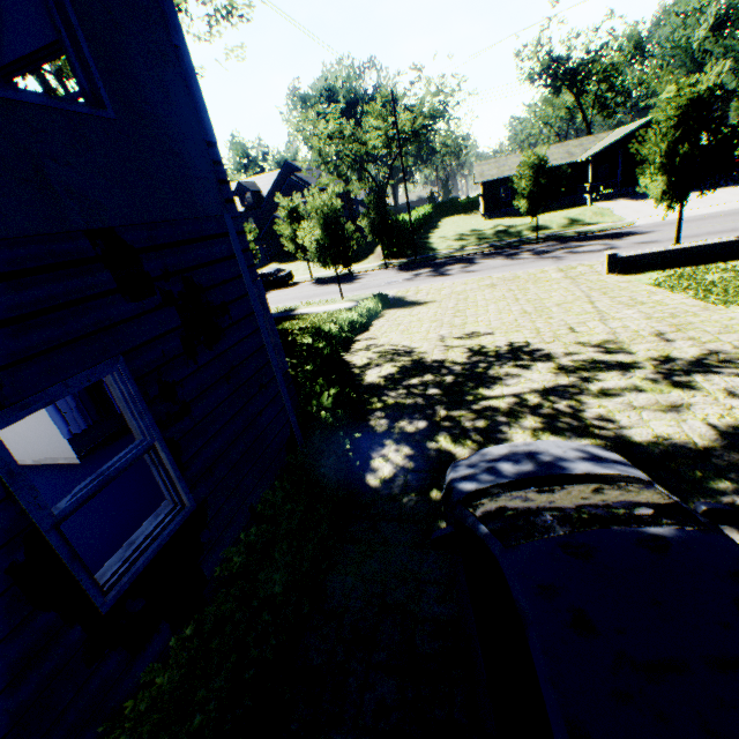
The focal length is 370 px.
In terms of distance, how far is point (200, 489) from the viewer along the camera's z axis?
3.63m

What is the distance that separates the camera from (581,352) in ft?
26.4

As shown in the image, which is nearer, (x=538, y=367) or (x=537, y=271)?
(x=538, y=367)

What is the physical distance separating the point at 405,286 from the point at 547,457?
19678 mm

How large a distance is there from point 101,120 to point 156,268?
3.82ft

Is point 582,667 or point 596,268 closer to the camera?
point 582,667

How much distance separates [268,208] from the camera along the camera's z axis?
4972cm

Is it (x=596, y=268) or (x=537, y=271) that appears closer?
(x=596, y=268)

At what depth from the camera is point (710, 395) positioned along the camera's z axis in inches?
231

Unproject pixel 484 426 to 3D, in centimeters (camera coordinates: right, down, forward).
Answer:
(196, 97, 630)

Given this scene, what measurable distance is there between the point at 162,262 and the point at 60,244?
2.86 ft

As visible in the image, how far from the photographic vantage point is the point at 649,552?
2139 millimetres

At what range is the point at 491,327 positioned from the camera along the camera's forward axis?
11.1 meters

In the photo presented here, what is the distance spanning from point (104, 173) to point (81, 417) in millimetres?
5537

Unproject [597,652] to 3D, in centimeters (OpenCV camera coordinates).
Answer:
(107, 134, 174)

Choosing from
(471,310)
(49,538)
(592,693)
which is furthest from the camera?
(471,310)

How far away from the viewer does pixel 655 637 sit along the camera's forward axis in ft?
5.71

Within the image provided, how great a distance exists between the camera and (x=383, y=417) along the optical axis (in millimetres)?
7234

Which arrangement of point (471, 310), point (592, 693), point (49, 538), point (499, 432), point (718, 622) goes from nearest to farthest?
point (592, 693) < point (718, 622) < point (49, 538) < point (499, 432) < point (471, 310)

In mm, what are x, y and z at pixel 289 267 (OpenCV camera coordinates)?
(-9400, -11970, 43281)

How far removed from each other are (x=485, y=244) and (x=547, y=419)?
28749 mm

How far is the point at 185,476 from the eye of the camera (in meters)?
3.47

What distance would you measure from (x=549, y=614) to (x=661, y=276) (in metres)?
16.8
